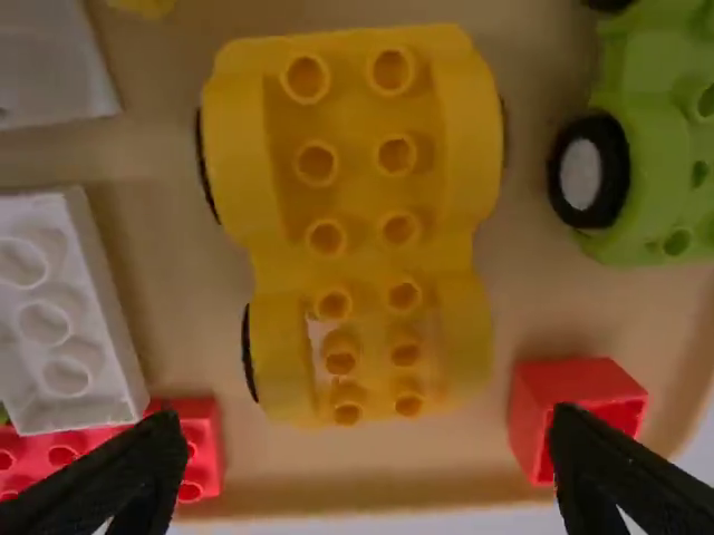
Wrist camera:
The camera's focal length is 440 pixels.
<question>Under 5 centimetres from the camera, the red studded block at column 204, row 436? Write 1 for yes and 0 for no.</question>
<answer>0</answer>
<question>How far is the white block at column 67, row 312 to the red studded block at column 204, row 436, in cm?</question>
<answer>5.2 centimetres</answer>
<question>how far is it the point at column 174, row 386 to the point at column 216, row 136
Use cm.</question>
<answer>8.5 centimetres</answer>
<question>What distance separates the white block at column 67, row 312 from the camera, in cm?</question>
<answer>10.2 centimetres</answer>
